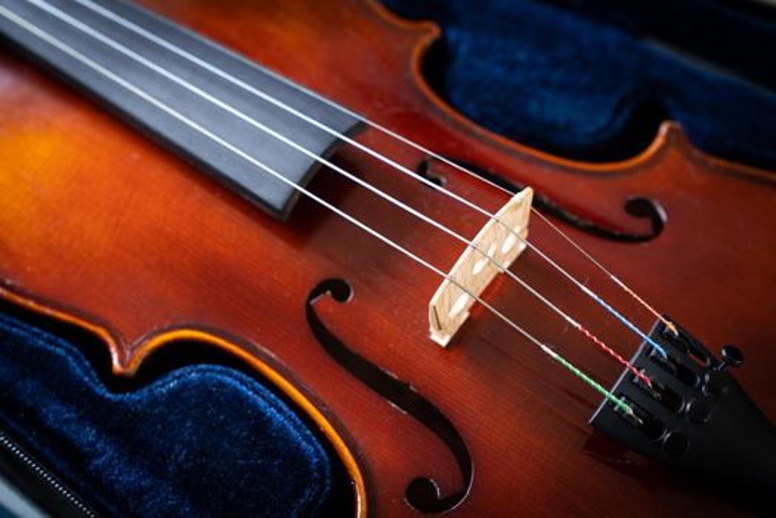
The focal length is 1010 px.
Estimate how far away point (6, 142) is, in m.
0.32
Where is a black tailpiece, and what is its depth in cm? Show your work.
Pixel: (695, 416)
Endpoints: (631, 361), (775, 483)
Size in pixels = sqrt((775 - 631)^2 + (483 - 361)^2) = 189 px
Physical size: about 4.6 cm
Distance from the camera = focal length * physical size / size in pixels = 1010 * 4.6 / 189 = 24.6 cm
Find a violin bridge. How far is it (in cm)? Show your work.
Pixel: (479, 267)
Endpoints: (432, 339), (532, 191)
Size in pixels = sqrt((532 - 432)^2 + (339 - 191)^2) = 179 px
Physical size: about 4.7 cm
Distance from the camera = focal length * physical size / size in pixels = 1010 * 4.7 / 179 = 26.5 cm
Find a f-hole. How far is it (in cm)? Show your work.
Pixel: (398, 397)
Endpoints: (315, 287), (463, 498)
Size in pixels = sqrt((463 - 315)^2 + (498 - 287)^2) = 258 px
Physical size: about 6.8 cm
Distance from the camera = focal length * physical size / size in pixels = 1010 * 6.8 / 258 = 26.6 cm
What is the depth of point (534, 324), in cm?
27.1
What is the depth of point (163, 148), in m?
0.31
